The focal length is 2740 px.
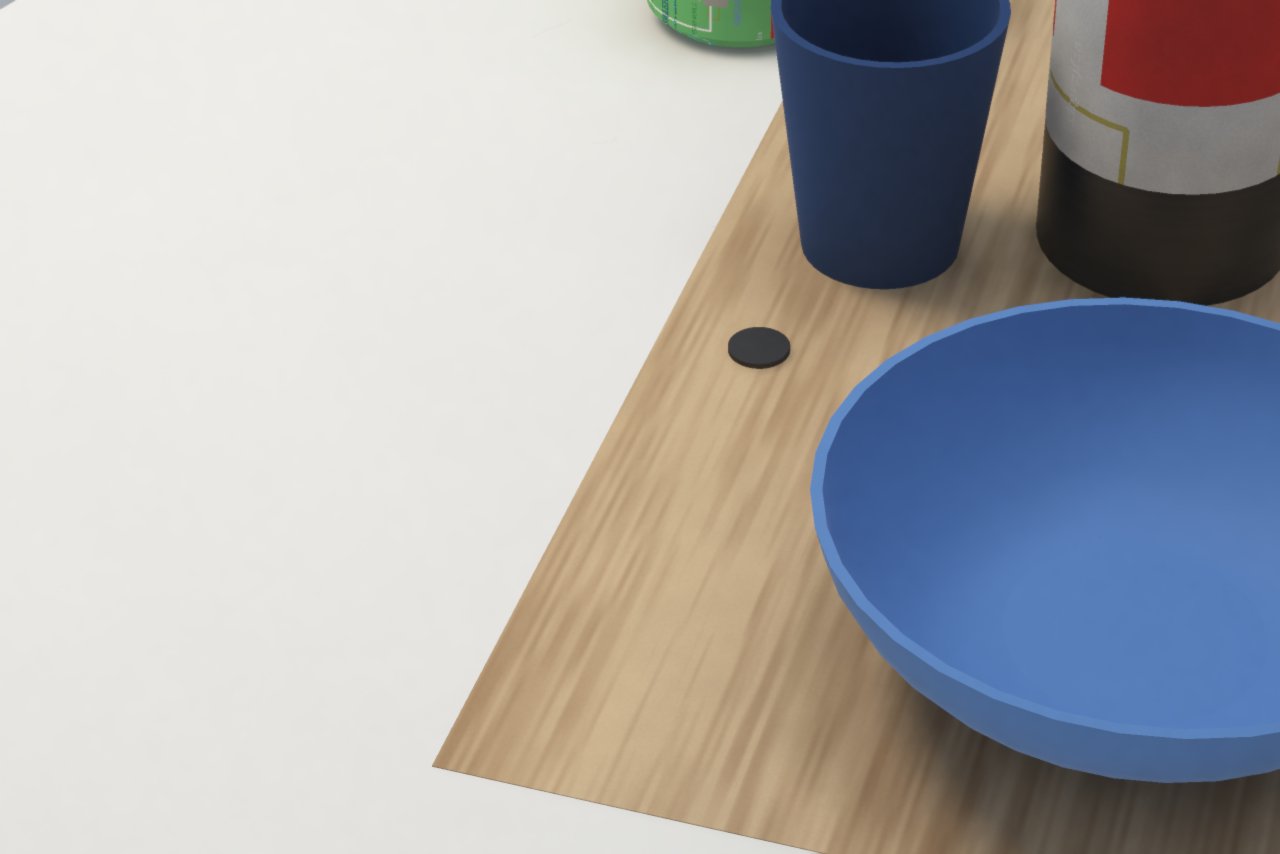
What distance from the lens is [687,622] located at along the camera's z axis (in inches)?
27.66

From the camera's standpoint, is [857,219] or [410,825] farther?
[857,219]

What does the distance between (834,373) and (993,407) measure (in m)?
0.07

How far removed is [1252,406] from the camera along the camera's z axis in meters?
0.72

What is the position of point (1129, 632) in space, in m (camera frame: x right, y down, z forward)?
(0.123, 0.052, 0.691)

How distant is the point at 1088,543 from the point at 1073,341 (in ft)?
0.18

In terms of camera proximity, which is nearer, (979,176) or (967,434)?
(967,434)

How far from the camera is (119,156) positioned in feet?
2.89

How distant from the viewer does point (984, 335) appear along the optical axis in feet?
2.37

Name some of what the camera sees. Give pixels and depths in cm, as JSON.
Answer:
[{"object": "coin", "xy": [759, 347], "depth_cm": 79.1}]

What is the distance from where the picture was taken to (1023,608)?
699 mm

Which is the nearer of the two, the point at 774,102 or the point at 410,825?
the point at 410,825

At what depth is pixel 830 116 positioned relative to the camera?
77.6 centimetres

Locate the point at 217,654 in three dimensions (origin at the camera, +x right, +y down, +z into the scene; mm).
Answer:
(-108, 58, 697)

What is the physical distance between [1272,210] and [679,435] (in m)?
0.19

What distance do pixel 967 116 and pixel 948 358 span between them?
9.4cm

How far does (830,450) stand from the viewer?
0.68 m

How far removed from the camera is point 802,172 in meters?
0.80
